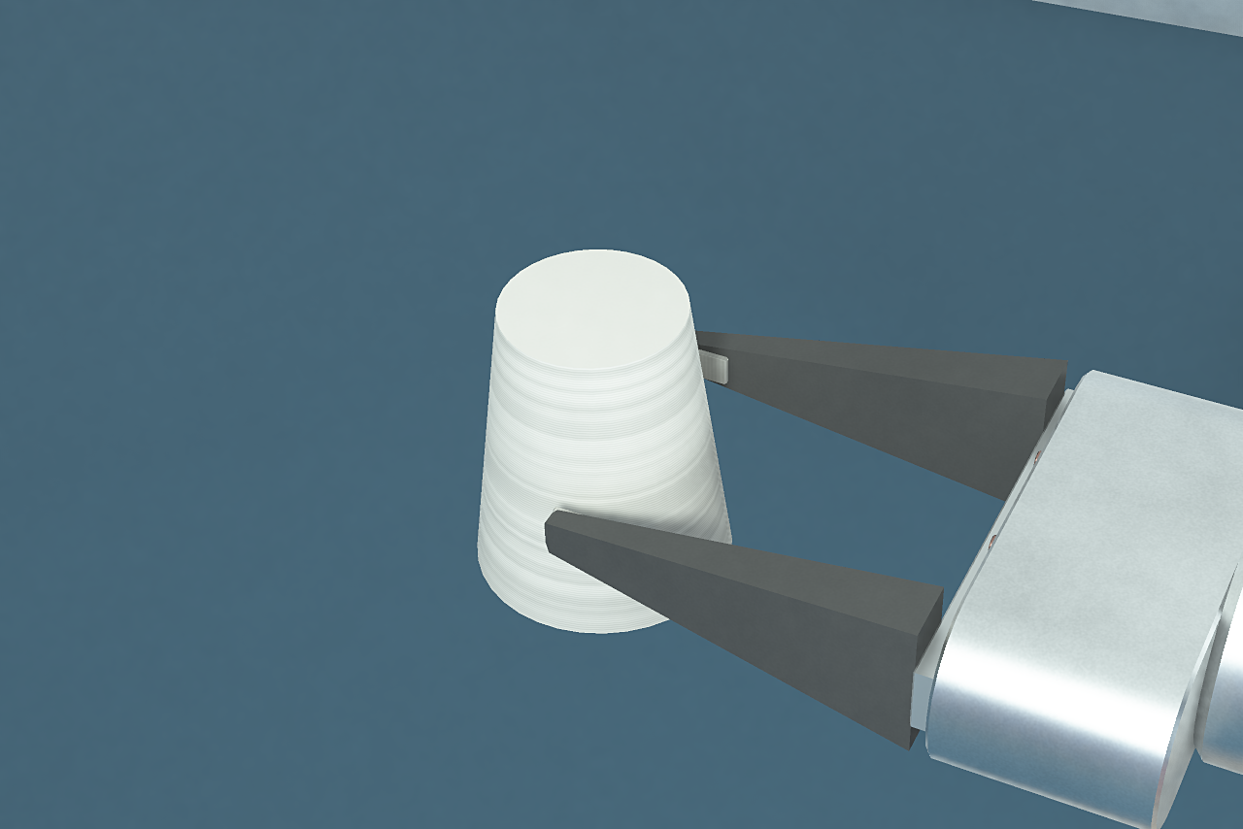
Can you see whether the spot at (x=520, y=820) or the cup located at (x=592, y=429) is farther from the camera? the spot at (x=520, y=820)
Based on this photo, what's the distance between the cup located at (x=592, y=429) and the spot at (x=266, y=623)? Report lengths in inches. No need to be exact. Around 67 in, point to point.
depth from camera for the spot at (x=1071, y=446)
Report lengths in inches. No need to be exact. It's about 23 in away.
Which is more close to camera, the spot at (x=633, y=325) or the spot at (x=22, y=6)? It looks like the spot at (x=633, y=325) is nearer.
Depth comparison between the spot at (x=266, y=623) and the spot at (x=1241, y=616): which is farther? The spot at (x=266, y=623) is farther.
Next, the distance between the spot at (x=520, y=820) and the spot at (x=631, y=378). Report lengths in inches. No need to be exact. Somewhere around 60 in.
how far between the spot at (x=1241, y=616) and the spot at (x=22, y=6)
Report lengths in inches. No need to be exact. approx 111 in
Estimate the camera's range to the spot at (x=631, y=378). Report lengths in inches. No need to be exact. Its depth is about 23 in.
